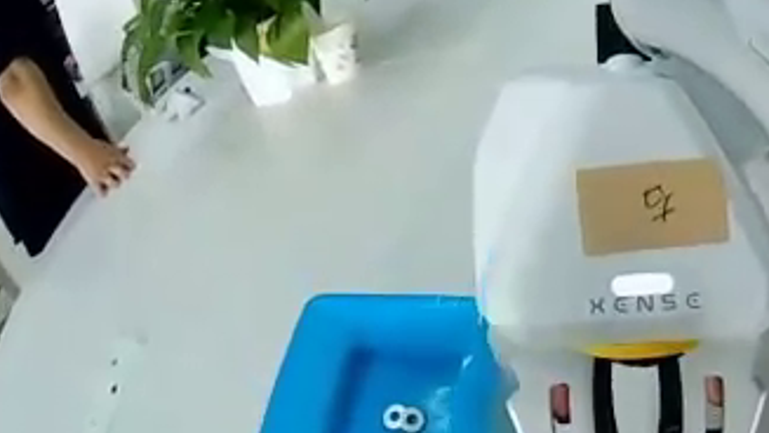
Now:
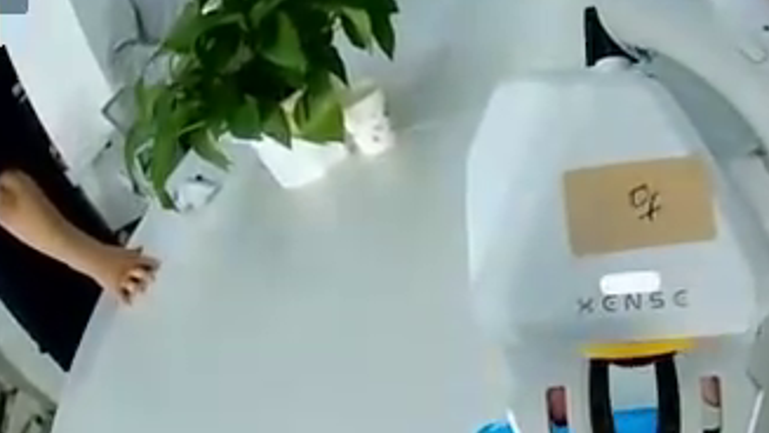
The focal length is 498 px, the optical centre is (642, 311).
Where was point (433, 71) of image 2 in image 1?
[417, 20]
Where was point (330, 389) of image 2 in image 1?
[233, 278]
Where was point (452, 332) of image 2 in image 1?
[343, 239]
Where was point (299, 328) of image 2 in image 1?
[227, 224]
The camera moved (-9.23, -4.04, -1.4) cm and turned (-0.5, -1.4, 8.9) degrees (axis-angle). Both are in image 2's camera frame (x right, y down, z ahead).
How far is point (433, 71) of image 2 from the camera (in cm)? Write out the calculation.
In image 1: (417, 20)
Lens distortion: too large to triangulate
Depth ≈ 65.8 cm
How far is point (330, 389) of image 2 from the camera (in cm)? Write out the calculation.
In image 1: (233, 278)
Lens distortion: too large to triangulate
Depth ≈ 34.6 cm
